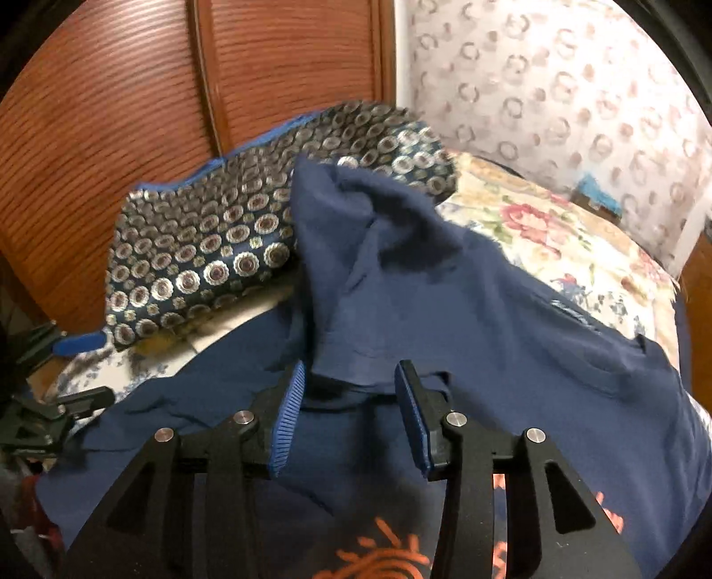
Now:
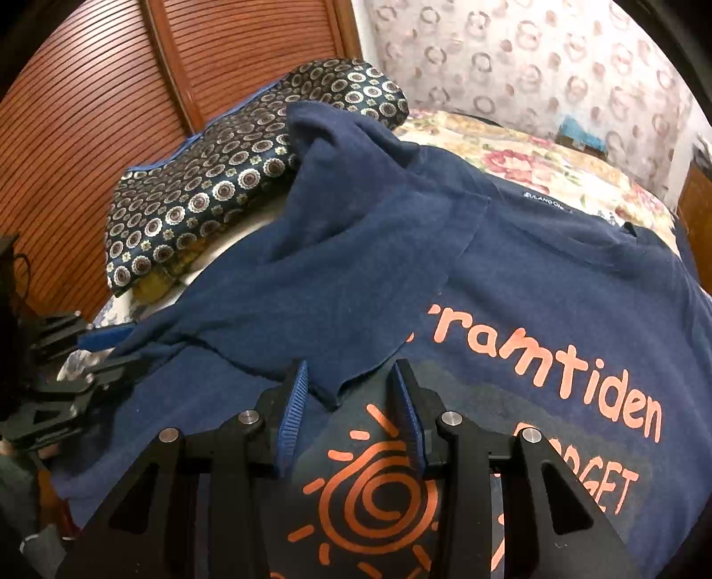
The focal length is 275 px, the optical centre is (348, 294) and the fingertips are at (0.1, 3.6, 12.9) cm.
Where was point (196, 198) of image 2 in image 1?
[214, 267]
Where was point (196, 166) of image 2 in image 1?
[215, 215]
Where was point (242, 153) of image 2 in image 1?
[271, 218]
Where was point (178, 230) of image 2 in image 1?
[190, 299]
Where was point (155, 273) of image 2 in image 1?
[160, 335]
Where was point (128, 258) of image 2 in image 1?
[133, 317]
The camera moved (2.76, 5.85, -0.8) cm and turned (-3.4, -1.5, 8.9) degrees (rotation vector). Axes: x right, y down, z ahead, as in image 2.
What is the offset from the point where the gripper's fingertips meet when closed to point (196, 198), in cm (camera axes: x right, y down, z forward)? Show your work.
In image 1: (214, 267)
Lens distortion: too large to triangulate
Depth by eye ≈ 17.9 cm
Right of the camera ≈ -11.6 cm
Down from the camera ≈ -7.4 cm
Offset = (right, down, depth) - fingertips = (-11.6, -7.4, 17.9) - (0.1, 3.6, 12.9) = (-11.7, -11.0, 5.0) cm
Would the fingertips close on that exact spot? no
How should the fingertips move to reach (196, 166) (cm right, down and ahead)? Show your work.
In image 1: (215, 215)
Lens distortion: too large to triangulate
Depth by eye ≈ 20.5 cm
Right of the camera ≈ -14.0 cm
Down from the camera ≈ -11.9 cm
Offset = (right, down, depth) - fingertips = (-14.0, -11.9, 20.5) - (0.1, 3.6, 12.9) = (-14.1, -15.5, 7.6) cm
Would the fingertips close on that exact spot? no
